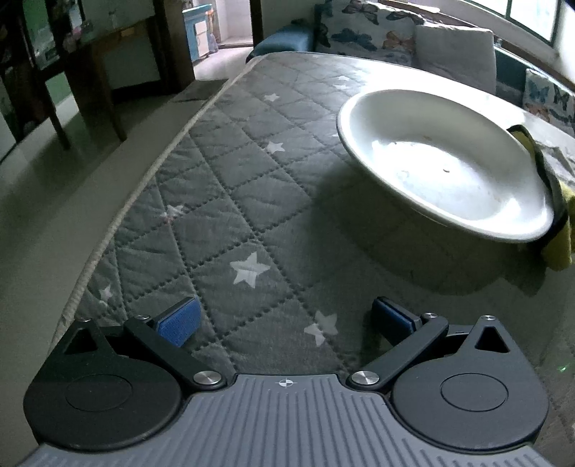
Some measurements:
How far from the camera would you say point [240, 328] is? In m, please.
~0.149 m
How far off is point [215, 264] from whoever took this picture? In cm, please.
~17.6 cm
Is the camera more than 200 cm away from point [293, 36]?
Nope
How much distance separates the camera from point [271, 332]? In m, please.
~0.148 m
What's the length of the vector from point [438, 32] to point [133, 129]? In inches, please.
~84.3 in
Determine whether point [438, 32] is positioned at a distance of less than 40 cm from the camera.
Nope
